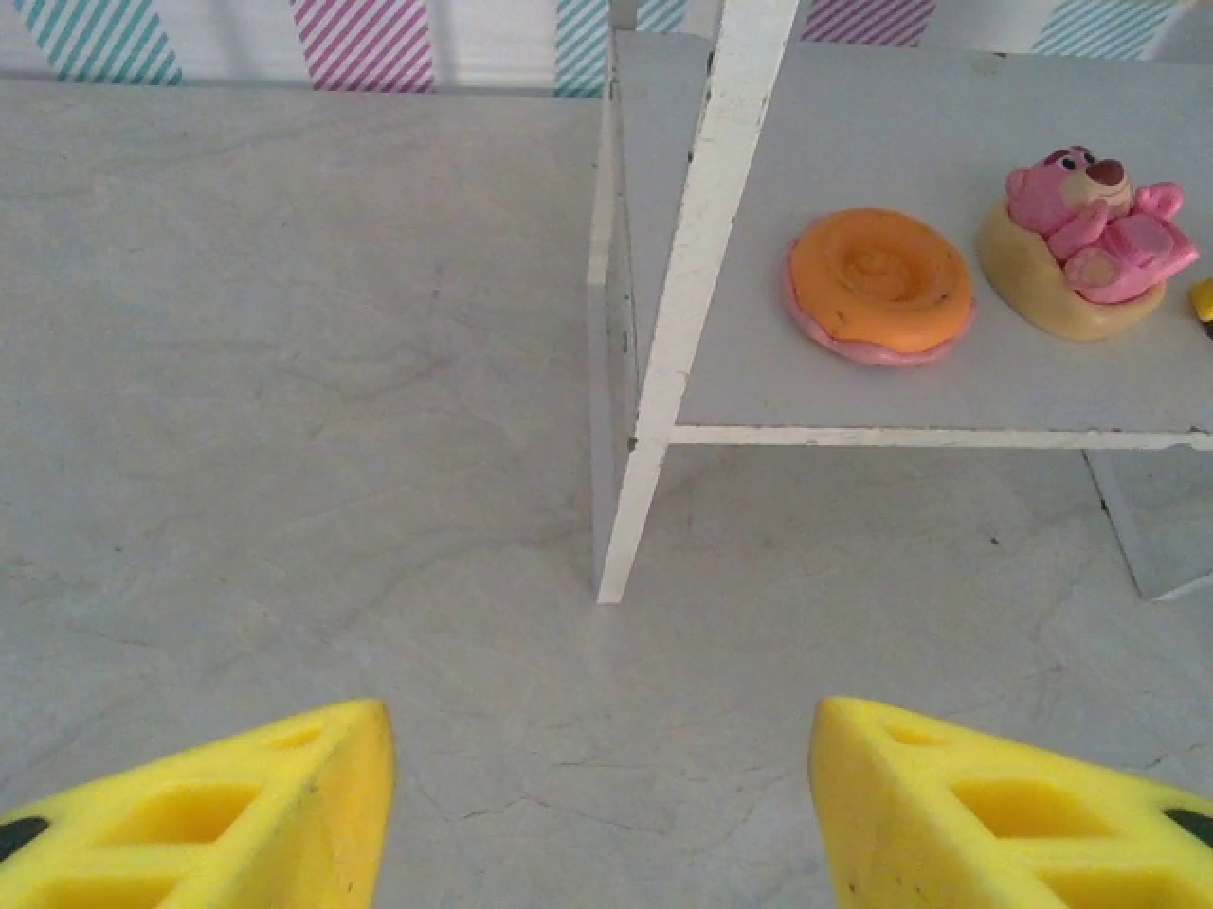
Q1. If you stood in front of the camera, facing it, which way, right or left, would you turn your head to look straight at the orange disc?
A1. left

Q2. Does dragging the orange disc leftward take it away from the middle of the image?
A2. no

